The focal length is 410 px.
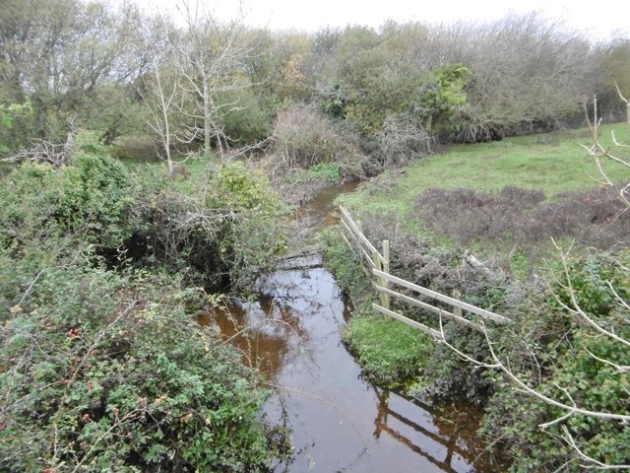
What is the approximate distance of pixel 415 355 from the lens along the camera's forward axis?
751cm

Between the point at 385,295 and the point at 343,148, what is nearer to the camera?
the point at 385,295

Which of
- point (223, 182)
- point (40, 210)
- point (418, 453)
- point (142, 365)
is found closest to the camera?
point (142, 365)

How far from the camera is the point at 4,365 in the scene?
163 inches

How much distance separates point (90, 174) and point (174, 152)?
16.3 m

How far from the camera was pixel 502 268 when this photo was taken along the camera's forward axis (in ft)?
25.1

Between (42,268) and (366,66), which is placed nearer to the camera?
(42,268)

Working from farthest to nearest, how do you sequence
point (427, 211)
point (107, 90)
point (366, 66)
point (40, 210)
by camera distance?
point (366, 66), point (107, 90), point (427, 211), point (40, 210)

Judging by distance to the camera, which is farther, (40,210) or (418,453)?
(40,210)

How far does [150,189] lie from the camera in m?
9.79

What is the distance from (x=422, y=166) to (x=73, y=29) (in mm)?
17304

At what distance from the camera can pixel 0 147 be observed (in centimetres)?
1384

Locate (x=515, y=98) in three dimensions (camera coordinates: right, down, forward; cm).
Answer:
(1234, -852, 2506)

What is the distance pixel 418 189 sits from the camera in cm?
1703

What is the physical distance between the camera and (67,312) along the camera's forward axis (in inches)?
210

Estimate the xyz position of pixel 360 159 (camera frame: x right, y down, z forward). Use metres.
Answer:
(2.46, -4.16, 21.91)

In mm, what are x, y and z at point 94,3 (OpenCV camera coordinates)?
(-9676, -10193, 17812)

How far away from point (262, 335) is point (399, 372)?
3.06 metres

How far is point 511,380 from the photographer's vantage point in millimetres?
5586

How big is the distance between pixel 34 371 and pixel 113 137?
782 inches

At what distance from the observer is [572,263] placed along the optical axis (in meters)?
5.65

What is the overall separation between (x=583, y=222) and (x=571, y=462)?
799 cm

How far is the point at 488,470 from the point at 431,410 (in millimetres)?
1237
